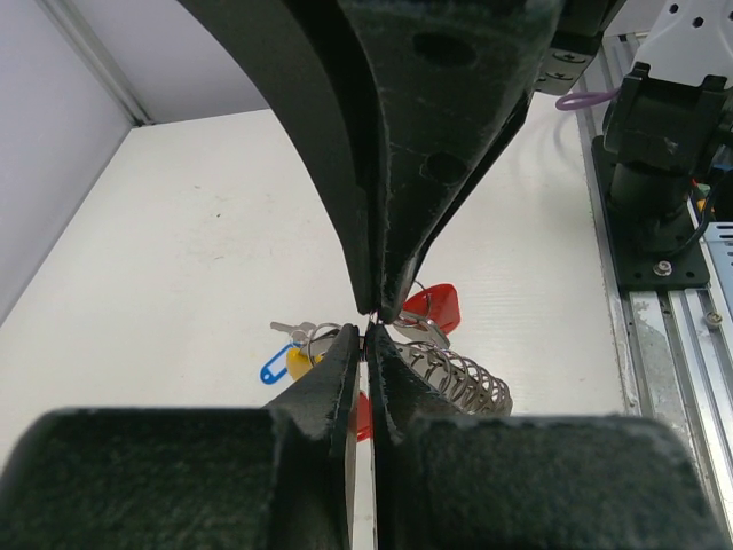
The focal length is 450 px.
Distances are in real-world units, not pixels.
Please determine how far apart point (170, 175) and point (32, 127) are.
I get 19.7 cm.
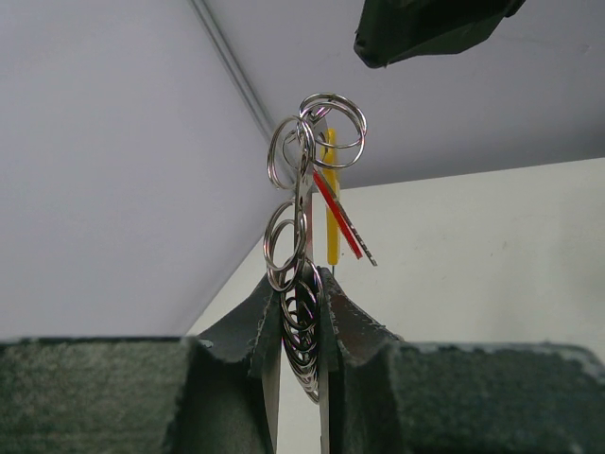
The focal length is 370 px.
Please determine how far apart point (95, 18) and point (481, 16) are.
I get 71.7 cm.
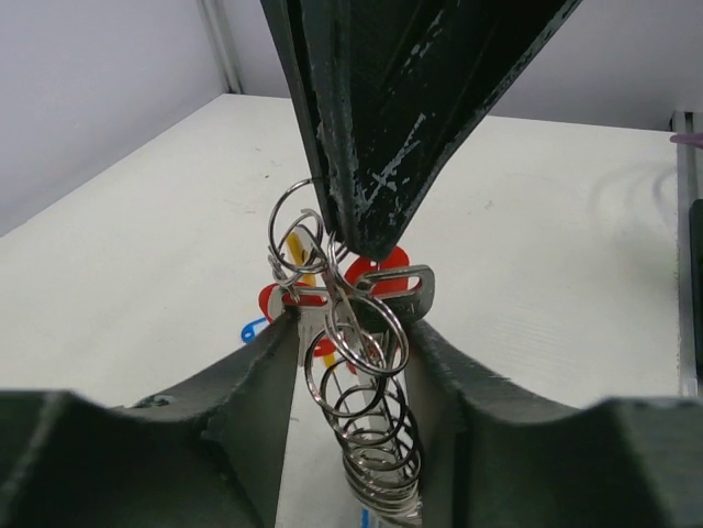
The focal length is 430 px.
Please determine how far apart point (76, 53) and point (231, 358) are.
I get 66.7 cm.
